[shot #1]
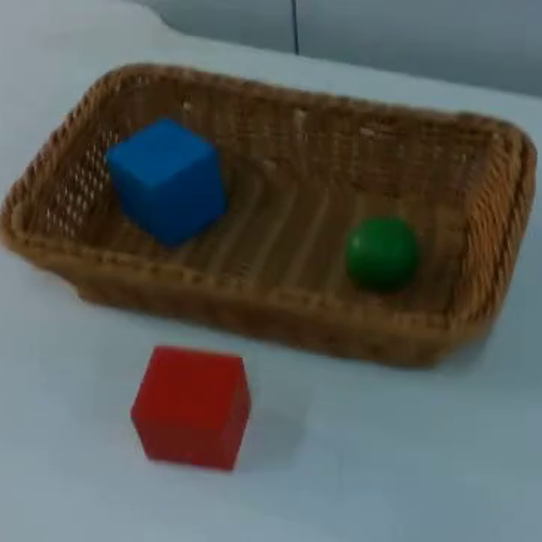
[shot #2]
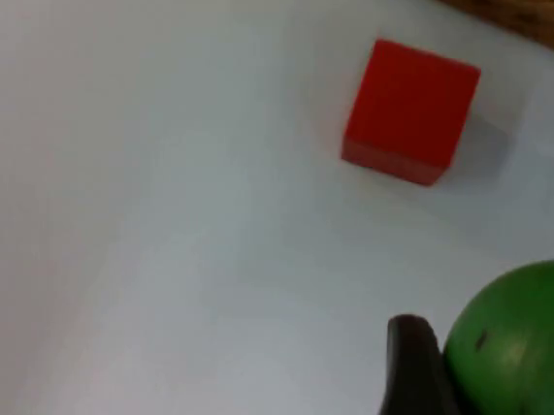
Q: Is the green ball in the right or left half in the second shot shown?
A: right
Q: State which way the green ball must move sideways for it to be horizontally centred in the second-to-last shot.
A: left
